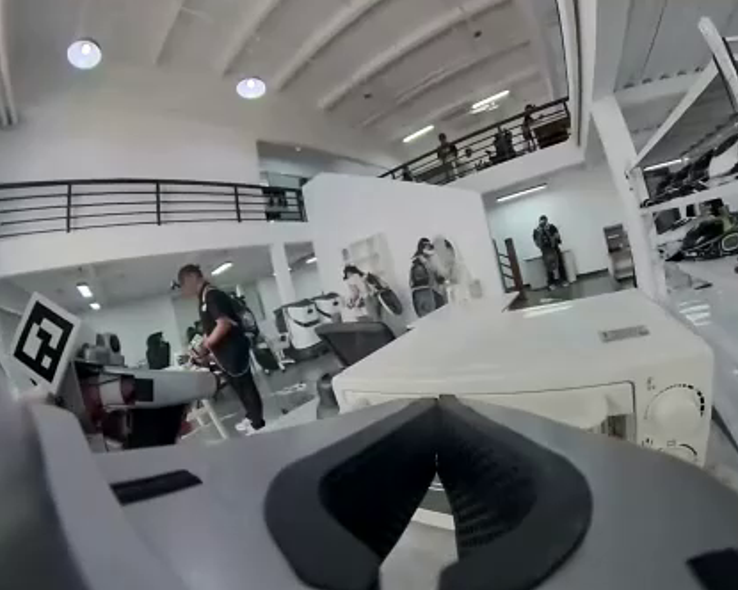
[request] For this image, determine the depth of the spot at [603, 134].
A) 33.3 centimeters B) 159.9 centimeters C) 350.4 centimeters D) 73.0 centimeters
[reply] B)
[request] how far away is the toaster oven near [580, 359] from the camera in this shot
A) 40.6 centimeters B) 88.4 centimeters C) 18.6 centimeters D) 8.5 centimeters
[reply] C)
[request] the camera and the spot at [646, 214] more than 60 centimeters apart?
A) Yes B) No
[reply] A)
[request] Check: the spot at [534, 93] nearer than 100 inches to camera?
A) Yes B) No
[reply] B)
